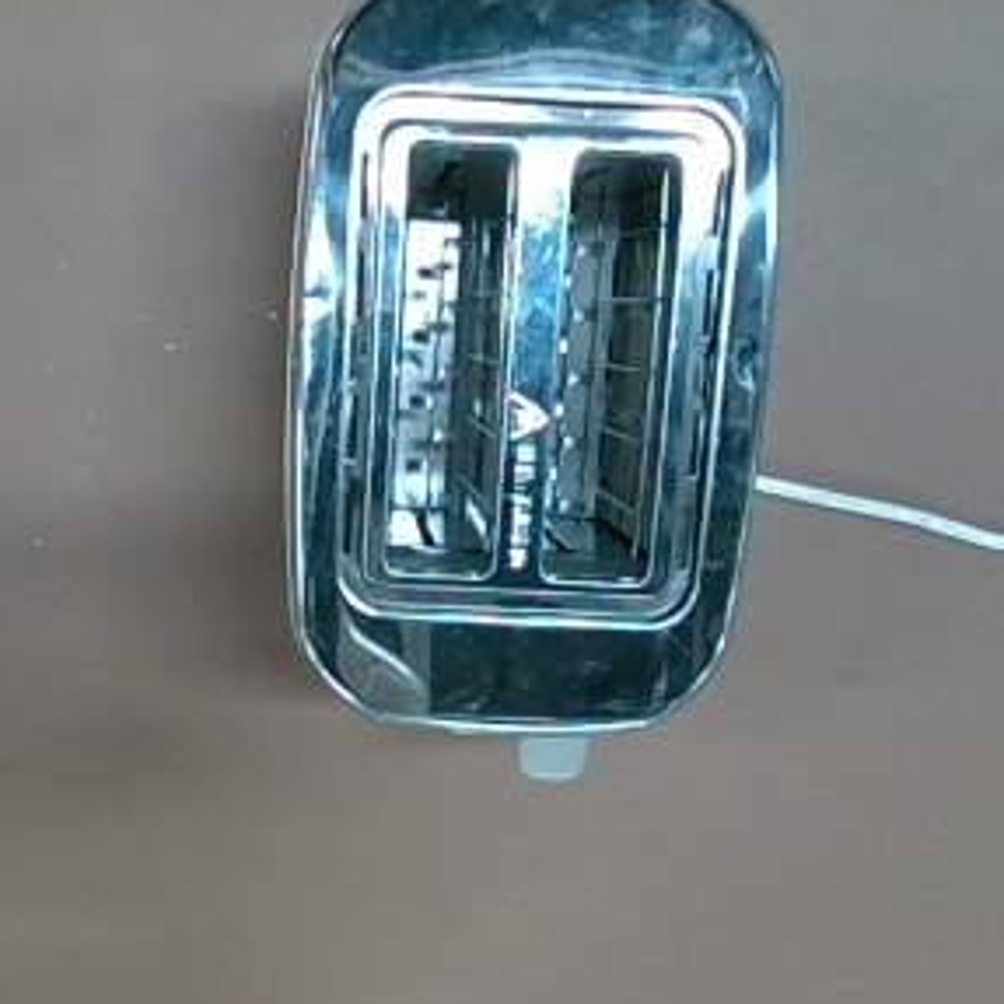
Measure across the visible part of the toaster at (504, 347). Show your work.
Actual size ≈ 15.5 cm
Edges: (292, 335), (767, 364)
Size in pixels = √((767 - 292)² + (364 - 335)²) = 476 px
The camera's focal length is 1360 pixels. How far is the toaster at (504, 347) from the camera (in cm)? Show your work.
Depth = focal length · actual size / size in pixels = 1360 · 15.5 / 476 = 44.3 cm
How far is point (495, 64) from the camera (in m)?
0.418
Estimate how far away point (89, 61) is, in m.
0.594
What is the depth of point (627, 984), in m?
0.675
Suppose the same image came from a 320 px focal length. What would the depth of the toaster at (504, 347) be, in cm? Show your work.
Depth = focal length · actual size / size in pixels = 320 · 15.5 / 476 = 10.4 cm
